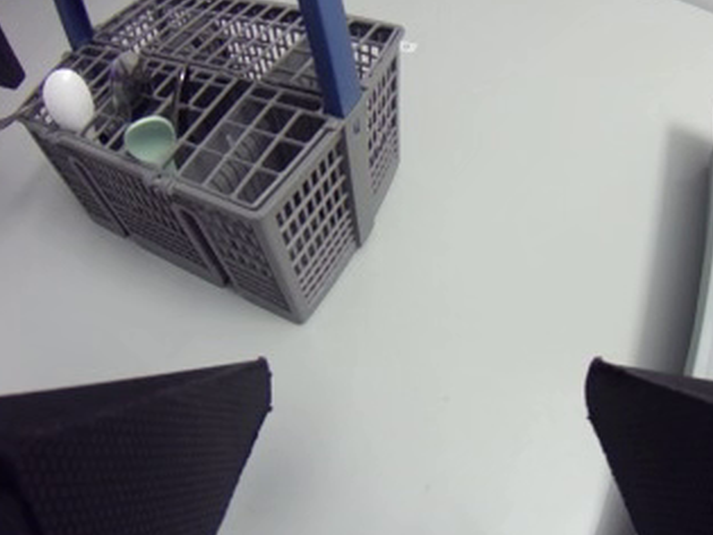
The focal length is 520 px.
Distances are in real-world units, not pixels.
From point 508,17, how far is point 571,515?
1.499 ft

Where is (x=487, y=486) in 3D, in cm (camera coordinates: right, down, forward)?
(6.8, 12.0, 25.6)

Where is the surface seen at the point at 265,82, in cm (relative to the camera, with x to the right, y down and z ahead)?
(-4.9, -9.5, 25.4)

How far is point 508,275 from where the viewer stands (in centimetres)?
32.0

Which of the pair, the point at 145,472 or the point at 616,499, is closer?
the point at 145,472

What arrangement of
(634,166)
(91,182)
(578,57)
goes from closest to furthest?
(91,182)
(634,166)
(578,57)

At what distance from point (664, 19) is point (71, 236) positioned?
2.100 ft

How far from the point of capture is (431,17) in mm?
473

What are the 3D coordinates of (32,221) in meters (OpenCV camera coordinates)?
(-0.288, -0.036, 0.389)

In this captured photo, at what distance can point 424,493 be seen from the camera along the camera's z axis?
0.26m

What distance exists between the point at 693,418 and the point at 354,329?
10.14 inches

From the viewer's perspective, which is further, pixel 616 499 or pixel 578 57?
pixel 578 57

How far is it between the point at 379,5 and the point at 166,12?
0.837ft

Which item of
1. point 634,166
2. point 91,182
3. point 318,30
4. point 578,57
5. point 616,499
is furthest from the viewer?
point 578,57

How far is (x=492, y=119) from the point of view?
1.285 ft

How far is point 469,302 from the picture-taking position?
0.31m

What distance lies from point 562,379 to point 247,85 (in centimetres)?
24.4

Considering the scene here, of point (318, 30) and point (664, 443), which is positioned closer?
point (664, 443)

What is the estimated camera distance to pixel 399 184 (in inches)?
14.35

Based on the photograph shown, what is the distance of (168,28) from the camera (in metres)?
0.30

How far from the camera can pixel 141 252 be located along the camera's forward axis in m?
0.36

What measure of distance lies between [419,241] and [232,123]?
15.2 centimetres

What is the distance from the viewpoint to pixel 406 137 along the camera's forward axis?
38.9 cm
